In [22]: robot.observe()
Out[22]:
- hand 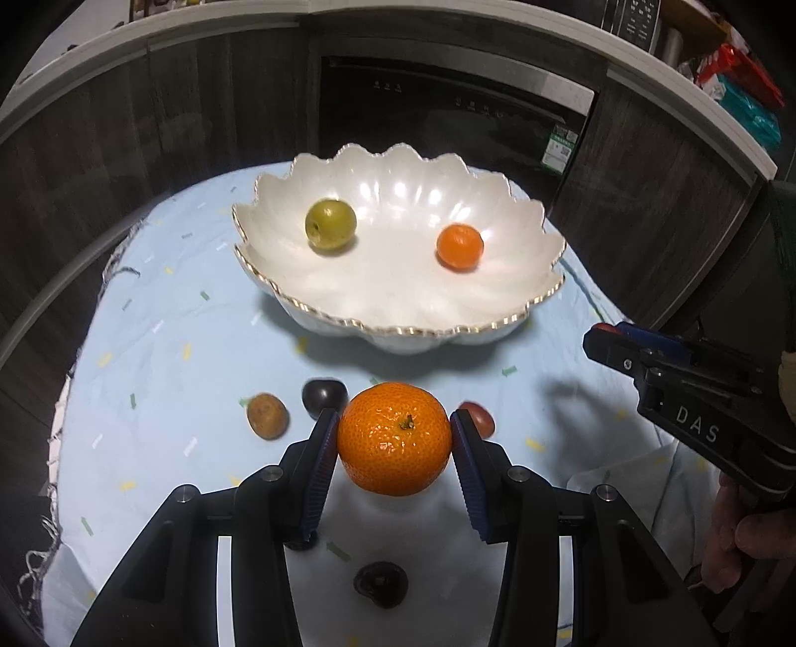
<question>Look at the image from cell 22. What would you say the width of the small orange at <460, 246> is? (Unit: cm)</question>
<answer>Somewhere near 4.4 centimetres.</answer>
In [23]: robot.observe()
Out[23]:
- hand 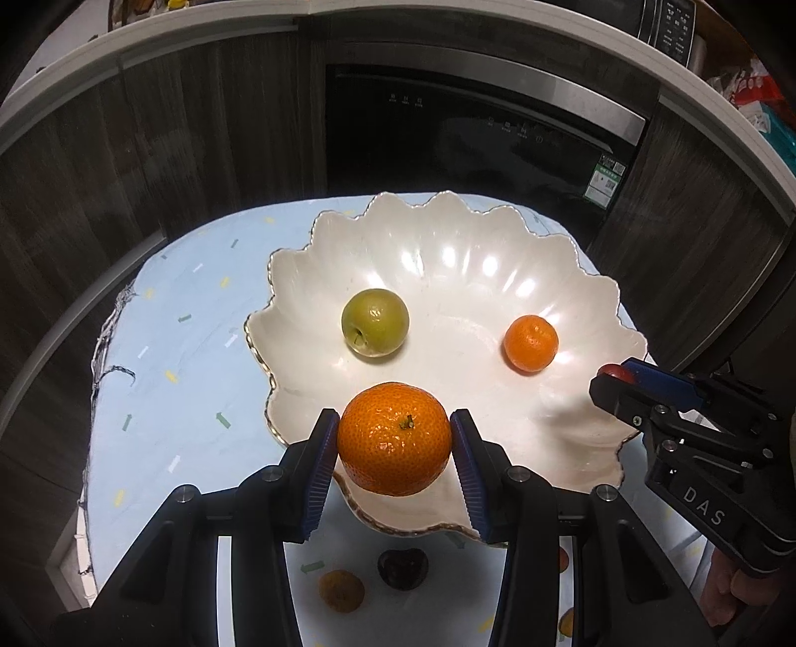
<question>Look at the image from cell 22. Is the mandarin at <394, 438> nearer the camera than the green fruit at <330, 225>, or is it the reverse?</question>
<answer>That's the mandarin.</answer>
